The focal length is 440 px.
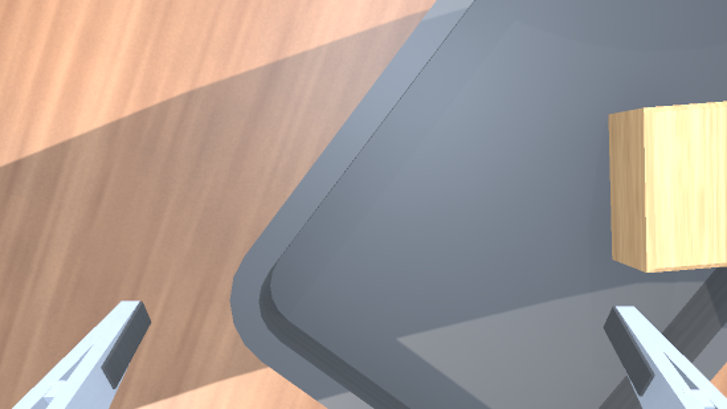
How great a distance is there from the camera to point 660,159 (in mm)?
110

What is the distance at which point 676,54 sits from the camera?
0.412 feet

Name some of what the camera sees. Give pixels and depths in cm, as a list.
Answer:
- block (669, 187): 11.0 cm
- tray (514, 205): 12.9 cm

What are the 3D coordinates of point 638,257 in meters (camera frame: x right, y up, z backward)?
(0.074, -0.014, -0.117)

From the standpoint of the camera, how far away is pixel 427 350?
13.4cm

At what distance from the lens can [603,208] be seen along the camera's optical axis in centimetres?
13.0

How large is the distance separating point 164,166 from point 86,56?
1.49 inches

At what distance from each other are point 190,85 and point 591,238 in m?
0.127

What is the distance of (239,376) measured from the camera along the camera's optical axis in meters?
0.137

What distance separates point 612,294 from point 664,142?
49mm

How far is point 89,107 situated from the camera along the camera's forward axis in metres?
0.129

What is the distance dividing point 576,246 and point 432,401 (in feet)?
0.211

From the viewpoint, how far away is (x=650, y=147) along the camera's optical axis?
110mm

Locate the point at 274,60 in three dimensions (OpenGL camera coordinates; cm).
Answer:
(-2.6, 4.2, -12.8)

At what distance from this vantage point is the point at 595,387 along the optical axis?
135 mm
